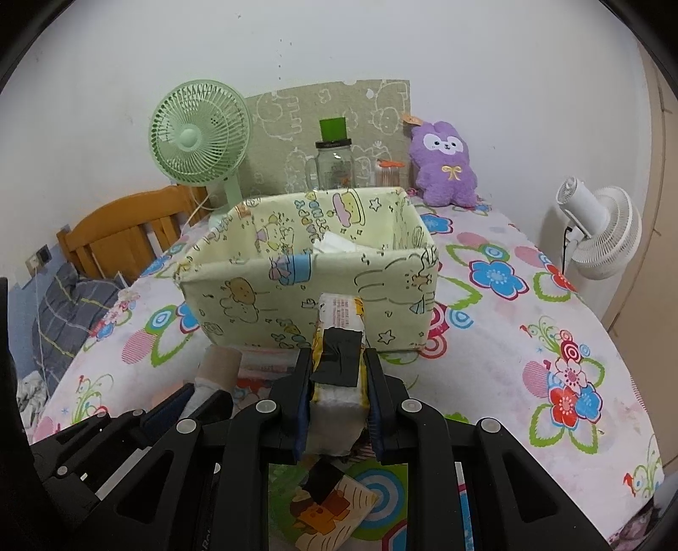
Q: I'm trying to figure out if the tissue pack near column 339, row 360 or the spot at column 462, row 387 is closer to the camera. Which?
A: the tissue pack near column 339, row 360
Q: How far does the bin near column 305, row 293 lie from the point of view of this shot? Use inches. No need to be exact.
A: ~7 inches
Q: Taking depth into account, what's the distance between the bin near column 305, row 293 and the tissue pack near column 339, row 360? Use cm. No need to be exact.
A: ~8 centimetres
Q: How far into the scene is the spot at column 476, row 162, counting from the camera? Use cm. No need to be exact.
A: ~55 centimetres
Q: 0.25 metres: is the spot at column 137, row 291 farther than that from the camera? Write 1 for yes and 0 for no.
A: 1
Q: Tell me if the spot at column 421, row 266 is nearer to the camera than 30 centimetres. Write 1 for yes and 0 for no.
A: 1
